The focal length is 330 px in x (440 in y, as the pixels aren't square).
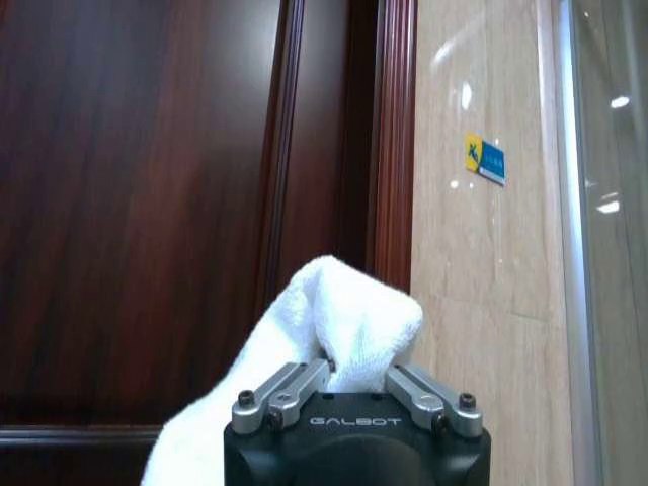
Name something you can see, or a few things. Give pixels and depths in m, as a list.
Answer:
- towel (334, 334): 0.180 m
- dark wooden door (152, 203): 0.503 m

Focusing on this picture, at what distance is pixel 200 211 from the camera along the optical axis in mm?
536

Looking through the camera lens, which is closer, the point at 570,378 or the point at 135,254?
the point at 135,254

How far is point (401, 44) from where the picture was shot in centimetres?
61.6

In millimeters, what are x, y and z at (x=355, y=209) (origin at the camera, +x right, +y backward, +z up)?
(51, -611, 53)

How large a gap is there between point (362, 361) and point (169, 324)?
423 millimetres

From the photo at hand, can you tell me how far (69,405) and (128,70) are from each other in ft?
1.216

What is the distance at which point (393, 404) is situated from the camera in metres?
0.142

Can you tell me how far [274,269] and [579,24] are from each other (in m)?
0.995

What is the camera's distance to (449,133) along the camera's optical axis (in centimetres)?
67.4

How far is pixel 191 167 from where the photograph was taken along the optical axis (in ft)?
1.757

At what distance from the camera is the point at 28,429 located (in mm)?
408

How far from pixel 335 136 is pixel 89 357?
1.620 ft

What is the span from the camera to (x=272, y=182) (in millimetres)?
598

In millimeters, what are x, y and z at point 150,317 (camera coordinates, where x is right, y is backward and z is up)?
(-263, -486, -78)

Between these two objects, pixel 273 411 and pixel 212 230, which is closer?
pixel 273 411

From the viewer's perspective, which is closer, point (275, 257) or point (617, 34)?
point (275, 257)

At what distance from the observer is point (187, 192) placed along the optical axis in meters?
0.529
